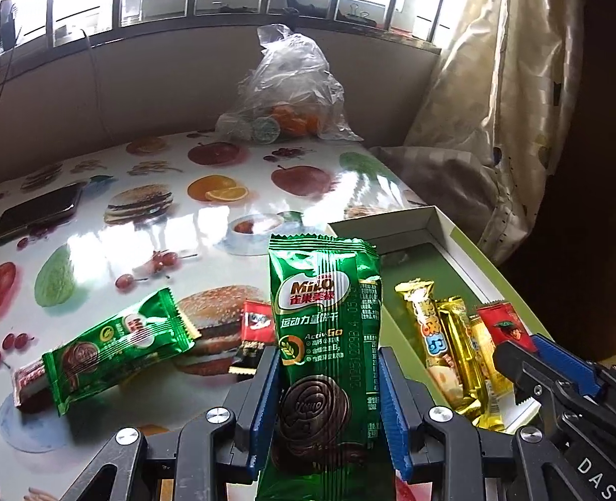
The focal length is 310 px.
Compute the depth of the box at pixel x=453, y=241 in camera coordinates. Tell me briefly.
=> The depth is 326 millimeters.
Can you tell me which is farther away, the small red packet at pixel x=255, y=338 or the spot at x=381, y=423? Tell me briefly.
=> The farther one is the small red packet at pixel x=255, y=338.
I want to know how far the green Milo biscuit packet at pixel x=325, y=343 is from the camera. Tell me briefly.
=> 111 millimeters or so.
